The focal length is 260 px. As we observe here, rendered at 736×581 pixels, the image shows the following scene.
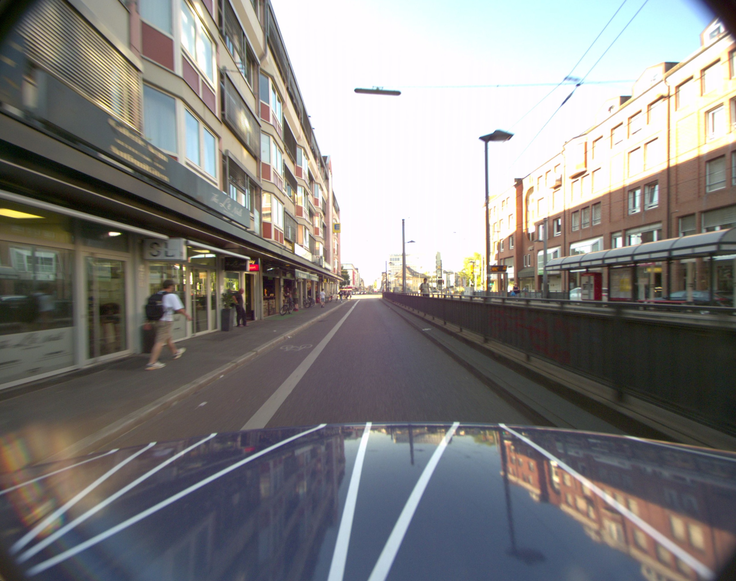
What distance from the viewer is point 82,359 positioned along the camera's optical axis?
16.0 feet

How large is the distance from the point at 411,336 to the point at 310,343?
338 cm

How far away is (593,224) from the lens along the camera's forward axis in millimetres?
25472

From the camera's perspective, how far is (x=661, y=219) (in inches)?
767

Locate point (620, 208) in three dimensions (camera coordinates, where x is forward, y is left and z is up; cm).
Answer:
(2264, -2201, 743)

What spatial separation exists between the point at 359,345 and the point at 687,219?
25964 mm

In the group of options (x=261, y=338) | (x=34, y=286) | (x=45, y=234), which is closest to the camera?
(x=34, y=286)

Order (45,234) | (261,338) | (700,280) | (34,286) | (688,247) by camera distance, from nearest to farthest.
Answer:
(34,286) → (45,234) → (261,338) → (688,247) → (700,280)

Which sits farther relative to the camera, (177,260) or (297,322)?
(297,322)

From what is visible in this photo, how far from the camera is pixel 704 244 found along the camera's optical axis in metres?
8.95

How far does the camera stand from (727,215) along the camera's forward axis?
16.1 m

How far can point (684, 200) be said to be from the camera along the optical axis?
712 inches

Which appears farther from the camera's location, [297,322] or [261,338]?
[297,322]

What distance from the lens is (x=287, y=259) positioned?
13729 mm

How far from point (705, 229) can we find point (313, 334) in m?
26.3

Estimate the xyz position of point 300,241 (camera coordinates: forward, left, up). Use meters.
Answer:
(20.18, 5.39, 4.07)

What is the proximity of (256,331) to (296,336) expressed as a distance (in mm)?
1648

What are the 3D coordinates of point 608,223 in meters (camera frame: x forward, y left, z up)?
(23.78, -22.01, 6.43)

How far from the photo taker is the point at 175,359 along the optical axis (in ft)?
18.6

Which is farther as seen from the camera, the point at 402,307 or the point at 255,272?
the point at 402,307

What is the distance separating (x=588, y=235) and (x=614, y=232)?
2.58 metres

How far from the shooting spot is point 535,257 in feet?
112

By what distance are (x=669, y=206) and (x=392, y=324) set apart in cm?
2342
